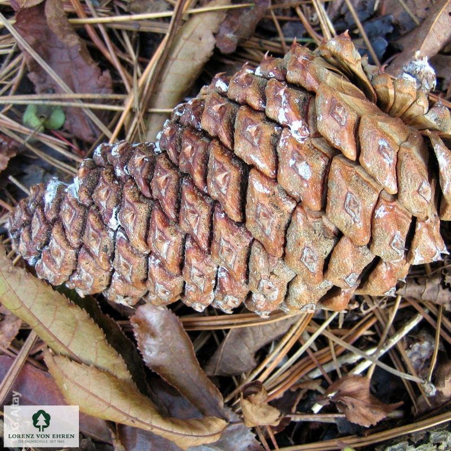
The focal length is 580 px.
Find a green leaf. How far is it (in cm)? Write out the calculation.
Location: (43, 117)
Endpoints: (23, 116), (65, 118)
Span in the image = √((65 − 23)² + (118 − 116)²) = 42 px
Physical span ≈ 1.5 cm
Depth = focal length × physical span / span in the image = 580 × 1.5 / 42 = 20.7 cm
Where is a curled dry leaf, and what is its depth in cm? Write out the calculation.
Location: (174, 357)
Endpoints: (138, 307), (218, 416)
Span in the image = √((218 − 138)² + (416 − 307)²) = 135 px
Physical span ≈ 4.2 cm
Depth = focal length × physical span / span in the image = 580 × 4.2 / 135 = 18.0 cm
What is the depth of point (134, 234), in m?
0.155
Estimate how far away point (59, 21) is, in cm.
18.9
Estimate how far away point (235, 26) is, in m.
0.190
